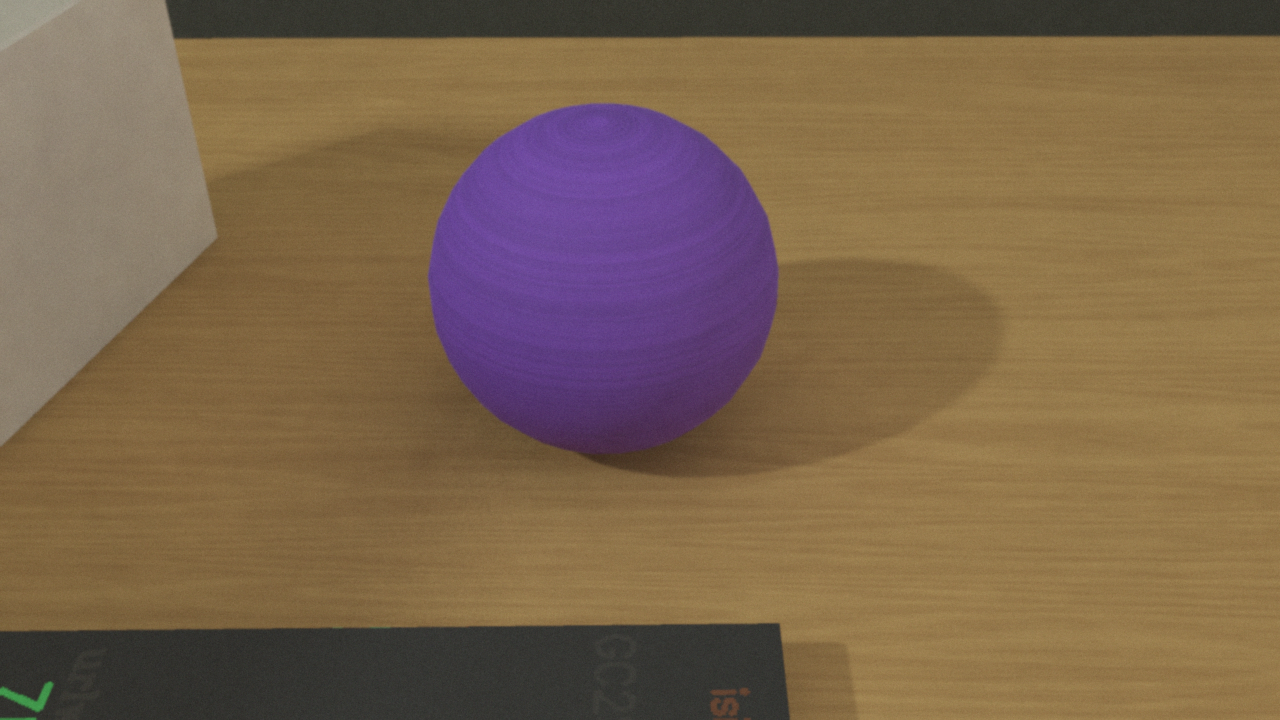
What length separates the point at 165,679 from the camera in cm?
22.0

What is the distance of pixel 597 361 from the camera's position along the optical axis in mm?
241

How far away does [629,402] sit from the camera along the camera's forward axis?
9.72 inches

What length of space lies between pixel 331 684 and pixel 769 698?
6.8 centimetres

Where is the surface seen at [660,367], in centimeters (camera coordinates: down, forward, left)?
(0.1, 24.4, -0.4)

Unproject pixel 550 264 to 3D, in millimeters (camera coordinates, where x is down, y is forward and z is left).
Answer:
(-16, 238, 15)

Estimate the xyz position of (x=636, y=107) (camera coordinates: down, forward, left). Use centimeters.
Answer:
(-4.7, 26.3, 0.1)

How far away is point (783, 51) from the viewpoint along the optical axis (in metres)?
0.44

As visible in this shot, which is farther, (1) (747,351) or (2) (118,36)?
(2) (118,36)

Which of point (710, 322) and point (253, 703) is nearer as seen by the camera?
point (253, 703)

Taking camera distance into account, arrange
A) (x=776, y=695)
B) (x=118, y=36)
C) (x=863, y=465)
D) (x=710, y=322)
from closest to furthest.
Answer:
(x=776, y=695) < (x=710, y=322) < (x=863, y=465) < (x=118, y=36)

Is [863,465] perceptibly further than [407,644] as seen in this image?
Yes

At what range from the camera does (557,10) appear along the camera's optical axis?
2.015 feet

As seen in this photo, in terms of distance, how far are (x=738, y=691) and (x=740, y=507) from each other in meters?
0.06

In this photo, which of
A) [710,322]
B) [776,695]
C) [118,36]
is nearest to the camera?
[776,695]

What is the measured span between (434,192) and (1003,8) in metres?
0.34

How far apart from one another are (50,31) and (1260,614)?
0.25 m

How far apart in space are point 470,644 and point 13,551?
96 millimetres

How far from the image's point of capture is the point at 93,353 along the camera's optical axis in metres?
0.31

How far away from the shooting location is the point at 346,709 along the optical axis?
215mm

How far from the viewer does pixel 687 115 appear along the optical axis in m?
0.40

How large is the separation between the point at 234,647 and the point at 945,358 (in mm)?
160

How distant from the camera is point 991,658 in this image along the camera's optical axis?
236 mm
